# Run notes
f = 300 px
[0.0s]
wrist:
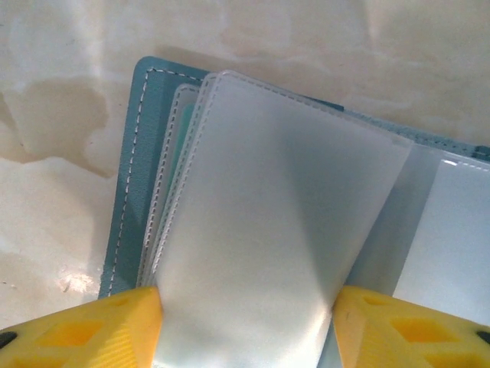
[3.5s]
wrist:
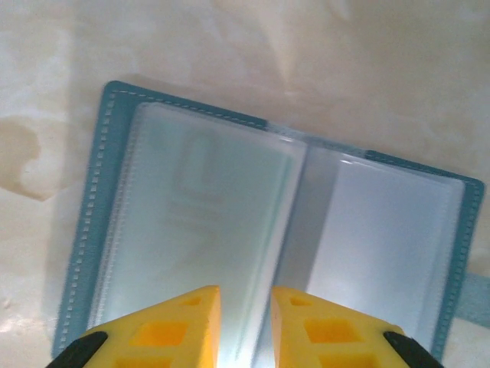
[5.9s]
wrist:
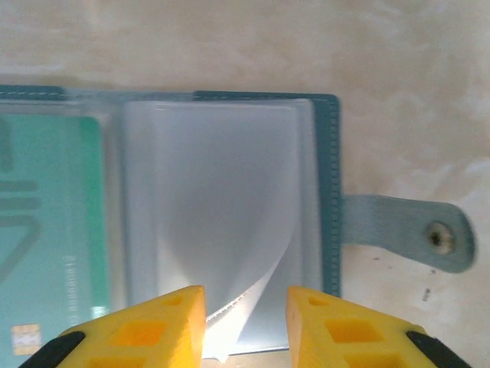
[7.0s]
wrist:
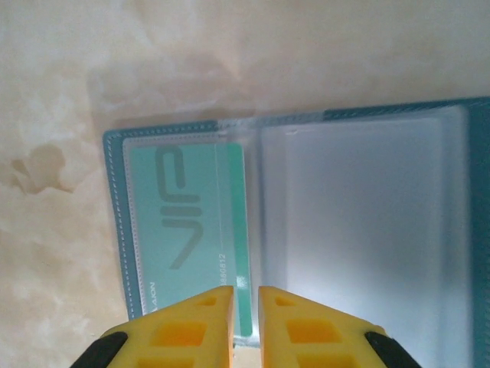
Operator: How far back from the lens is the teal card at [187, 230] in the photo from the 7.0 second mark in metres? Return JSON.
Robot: {"answer_m": 0.134}
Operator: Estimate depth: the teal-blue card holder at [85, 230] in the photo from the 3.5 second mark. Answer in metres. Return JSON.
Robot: {"answer_m": 0.109}
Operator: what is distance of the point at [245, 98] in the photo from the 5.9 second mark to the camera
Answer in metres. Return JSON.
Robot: {"answer_m": 0.118}
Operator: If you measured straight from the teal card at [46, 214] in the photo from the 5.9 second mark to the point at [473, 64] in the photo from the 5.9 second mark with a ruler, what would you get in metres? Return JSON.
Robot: {"answer_m": 0.189}
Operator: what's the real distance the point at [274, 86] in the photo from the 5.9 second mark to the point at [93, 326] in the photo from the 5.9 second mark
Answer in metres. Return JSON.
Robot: {"answer_m": 0.101}
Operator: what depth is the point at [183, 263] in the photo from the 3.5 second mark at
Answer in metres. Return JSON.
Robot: {"answer_m": 0.116}
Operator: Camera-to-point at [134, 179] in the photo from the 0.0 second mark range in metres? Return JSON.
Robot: {"answer_m": 0.088}
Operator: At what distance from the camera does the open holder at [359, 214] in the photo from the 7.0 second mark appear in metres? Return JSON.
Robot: {"answer_m": 0.119}
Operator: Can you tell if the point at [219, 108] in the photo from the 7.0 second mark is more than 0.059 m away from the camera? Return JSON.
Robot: {"answer": true}
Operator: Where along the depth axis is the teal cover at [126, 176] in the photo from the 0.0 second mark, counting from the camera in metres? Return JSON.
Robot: {"answer_m": 0.089}
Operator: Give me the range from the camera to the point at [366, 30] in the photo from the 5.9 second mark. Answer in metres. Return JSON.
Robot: {"answer_m": 0.127}
